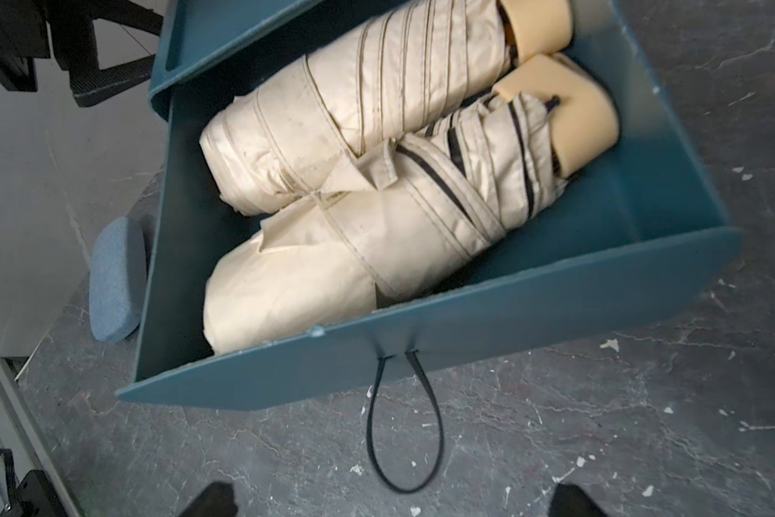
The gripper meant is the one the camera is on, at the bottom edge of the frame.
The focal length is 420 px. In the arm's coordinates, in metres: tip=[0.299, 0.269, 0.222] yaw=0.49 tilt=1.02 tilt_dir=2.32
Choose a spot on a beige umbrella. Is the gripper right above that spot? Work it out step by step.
Beige umbrella: pixel (409, 208)
Where the gripper would land: (528, 508)
Gap right in the image ≈ -0.001 m
Gap up in the image ≈ 0.081 m
Image right, in the arm's axes = (cos(yaw), sin(yaw)) = (cos(0.49), sin(0.49)) = (0.882, 0.471)
Image up, in the arm's axes = (-sin(yaw), cos(yaw)) = (-0.471, 0.882)
Move = gap right * image right + gap up * image up = -0.001 * (0.882, 0.471) + 0.081 * (-0.471, 0.882) = (-0.039, 0.071) m
New position = tip + move = (0.299, 0.269) + (-0.039, 0.071) = (0.260, 0.340) m
Length of the move = sqrt((-0.039)^2 + 0.071^2) = 0.081 m
Lined up (within 0.02 m)? 0.081 >= 0.02, so no
